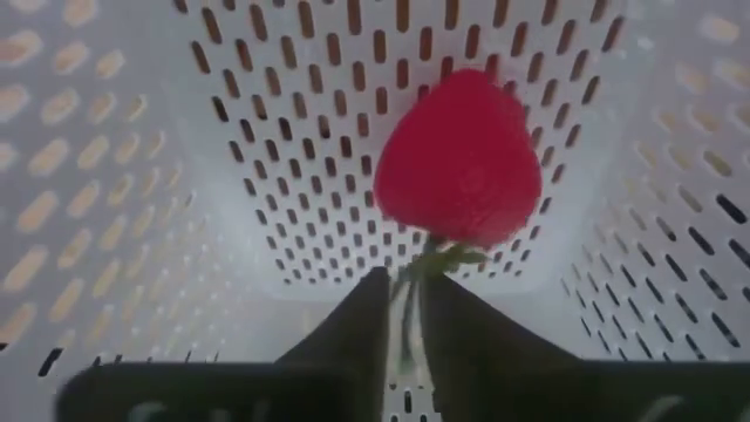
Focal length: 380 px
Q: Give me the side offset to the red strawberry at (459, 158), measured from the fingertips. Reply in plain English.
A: The lateral offset of the red strawberry at (459, 158) from the gripper fingertips is 14 mm right.
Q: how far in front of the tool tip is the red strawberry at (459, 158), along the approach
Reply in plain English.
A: The forward offset of the red strawberry at (459, 158) from the gripper's fingertips along the approach axis is 9 mm.
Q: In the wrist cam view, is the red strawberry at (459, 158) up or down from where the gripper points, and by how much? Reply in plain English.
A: In the end effector frame, the vertical misalignment between the approach axis and the red strawberry at (459, 158) is 33 mm up.
